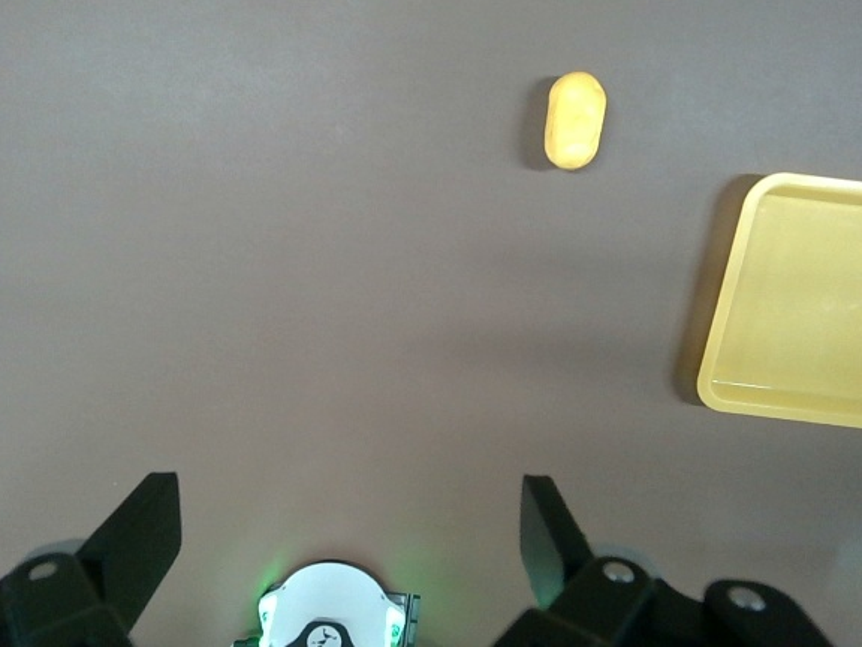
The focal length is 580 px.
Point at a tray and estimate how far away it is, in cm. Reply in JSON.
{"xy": [783, 346], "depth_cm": 63.1}
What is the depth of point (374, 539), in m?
0.71
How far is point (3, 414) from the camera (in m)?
0.69
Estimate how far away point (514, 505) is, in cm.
69.1
